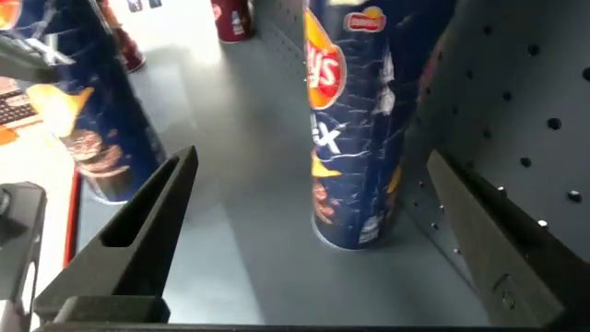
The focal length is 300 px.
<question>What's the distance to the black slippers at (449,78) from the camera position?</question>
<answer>no black slippers in this image</answer>
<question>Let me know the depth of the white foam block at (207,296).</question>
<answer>white foam block not found</answer>
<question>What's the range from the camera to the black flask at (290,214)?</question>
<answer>not visible</answer>
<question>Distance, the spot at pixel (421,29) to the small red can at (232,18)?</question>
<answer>approximately 441 millimeters</answer>
